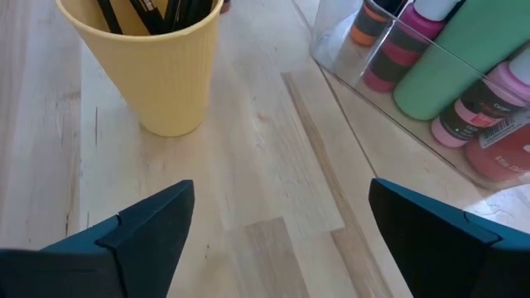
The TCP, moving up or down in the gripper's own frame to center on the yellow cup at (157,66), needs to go 4.6 cm up.
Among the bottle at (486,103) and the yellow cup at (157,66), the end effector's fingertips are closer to the yellow cup.
